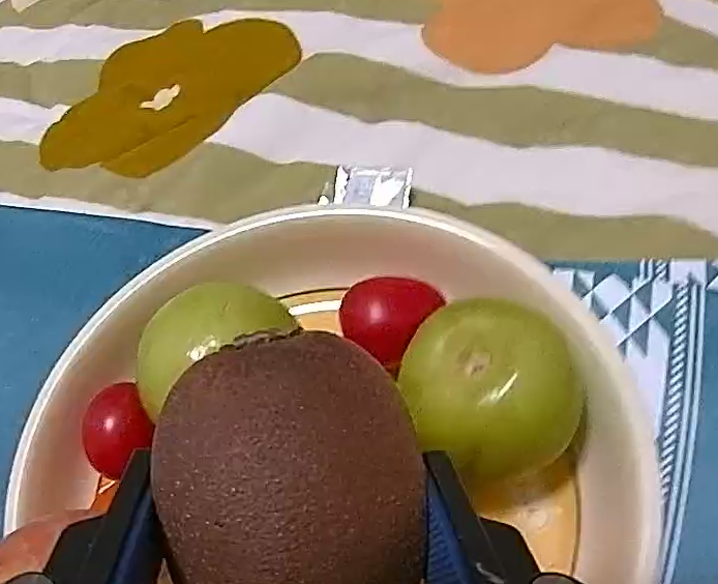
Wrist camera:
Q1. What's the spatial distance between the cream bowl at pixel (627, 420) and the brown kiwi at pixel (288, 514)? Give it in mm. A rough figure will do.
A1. They're about 112 millimetres apart.

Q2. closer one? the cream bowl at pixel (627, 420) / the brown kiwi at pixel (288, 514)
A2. The closer one is the brown kiwi.

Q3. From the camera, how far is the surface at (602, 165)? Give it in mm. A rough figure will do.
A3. The camera is 481 millimetres from the surface at (602, 165).

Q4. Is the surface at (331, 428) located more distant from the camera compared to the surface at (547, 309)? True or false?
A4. false

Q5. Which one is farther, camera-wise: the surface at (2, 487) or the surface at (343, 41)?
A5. The surface at (343, 41) is deeper.

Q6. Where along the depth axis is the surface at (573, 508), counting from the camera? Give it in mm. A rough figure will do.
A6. I'd say 178 millimetres.

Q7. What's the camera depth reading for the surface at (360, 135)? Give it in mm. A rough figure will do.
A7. That's 547 millimetres.

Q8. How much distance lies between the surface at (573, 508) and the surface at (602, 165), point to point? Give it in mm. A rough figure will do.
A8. That's roughly 371 millimetres.

